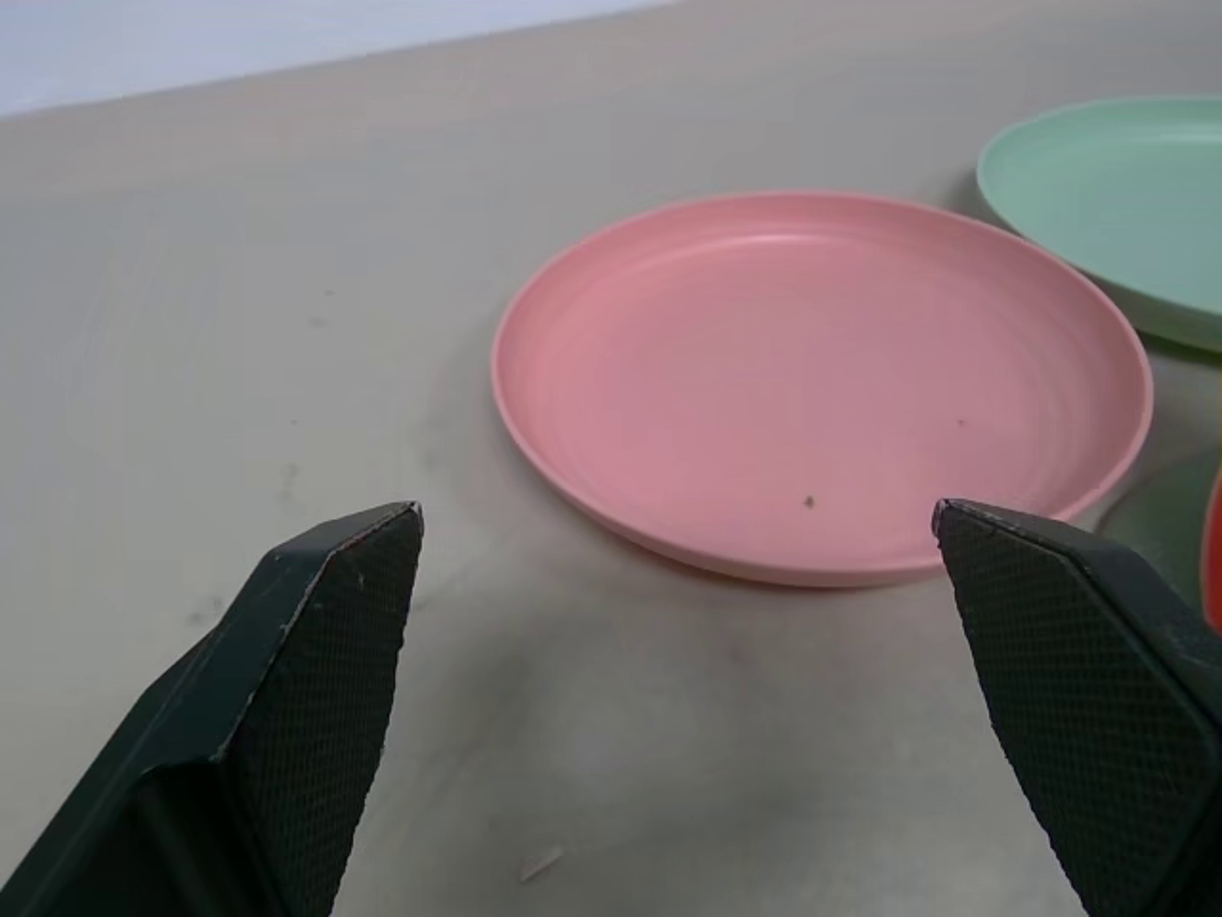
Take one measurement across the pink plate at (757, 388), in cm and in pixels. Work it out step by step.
Actual size ~ 18.2 cm
Edges: (493, 388), (1152, 388)
Apparent size = 1152 - 493 = 659 px
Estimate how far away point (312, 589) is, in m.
0.07
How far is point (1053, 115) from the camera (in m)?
0.34
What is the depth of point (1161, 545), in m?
0.18
